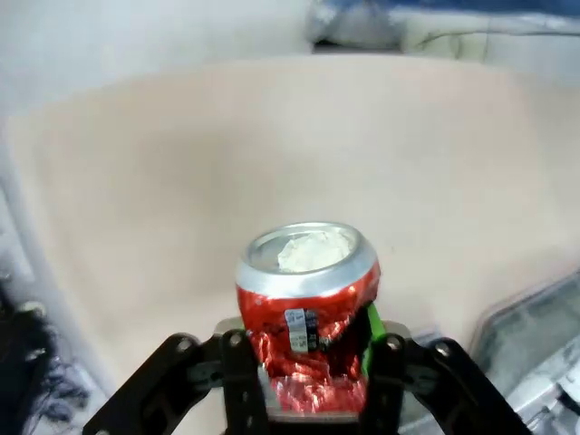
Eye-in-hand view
Query: What is the Euclidean distance between the point at x=248, y=173 and the red can at x=308, y=272 (centimeters)? Round it. Use a full sentence.
Result: The segment joining the point at x=248, y=173 and the red can at x=308, y=272 has a length of 15 cm.
Query: How do the point at x=248, y=173 and the red can at x=308, y=272 compare, which is closer to the camera? Use a full sentence.
Result: Out of the point at x=248, y=173 and the red can at x=308, y=272, closest to the camera is the red can at x=308, y=272.
Query: Which sits closer to the camera, the point at x=348, y=239 or the point at x=47, y=197, in this frame? Use a full sentence.
Result: Looking at the point at x=348, y=239 and the point at x=47, y=197, the camera sits closer to the point at x=348, y=239.
Query: What's the camera's distance to the point at x=136, y=215 (centimeters)? Round it. Use a full sentence.
Result: In camera coordinates, the point at x=136, y=215 has a depth of 24 cm.
